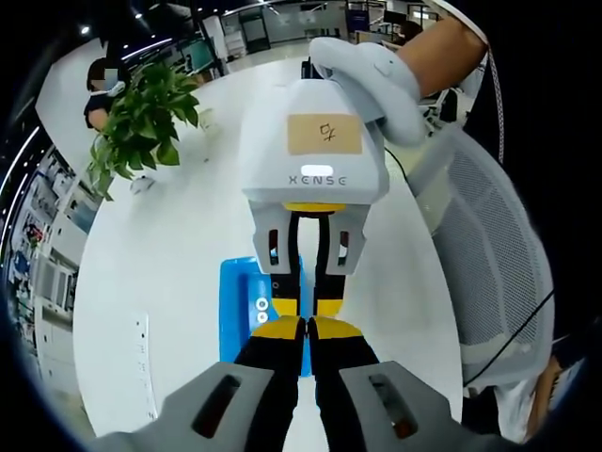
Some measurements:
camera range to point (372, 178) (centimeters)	6.5
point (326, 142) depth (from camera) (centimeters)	6.3
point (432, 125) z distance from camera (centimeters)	156.6
